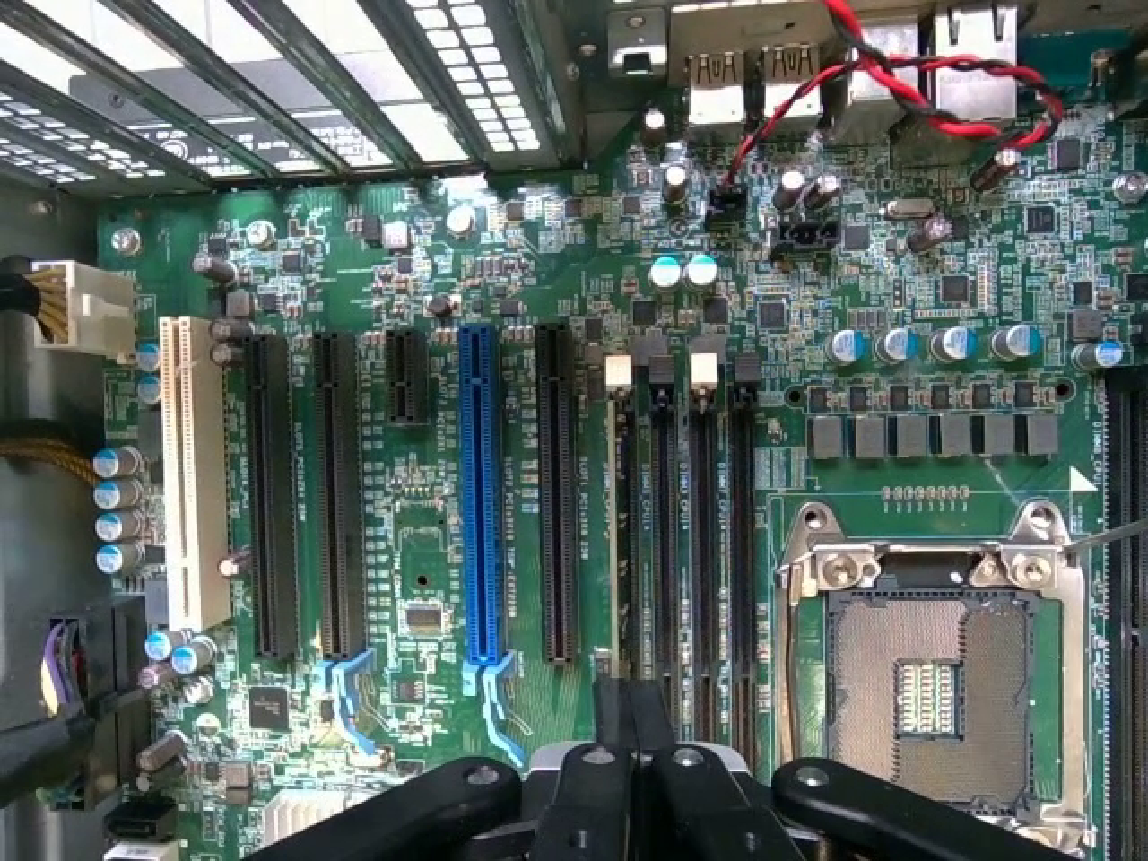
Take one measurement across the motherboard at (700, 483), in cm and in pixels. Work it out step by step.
Actual span ≈ 26.9 cm
Edges: (112, 483), (1107, 483)
Span in pixels = 1107 - 112 = 995 px
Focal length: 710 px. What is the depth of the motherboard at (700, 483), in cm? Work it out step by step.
Depth = focal length × actual span / span in pixels = 710 × 26.9 / 995 = 19.2 cm
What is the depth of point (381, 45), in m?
0.14
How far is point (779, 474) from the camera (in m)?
0.19
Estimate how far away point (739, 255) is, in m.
0.19
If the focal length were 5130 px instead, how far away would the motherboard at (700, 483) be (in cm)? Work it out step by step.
Depth = focal length × actual span / span in pixels = 5130 × 26.9 / 995 = 138.7 cm
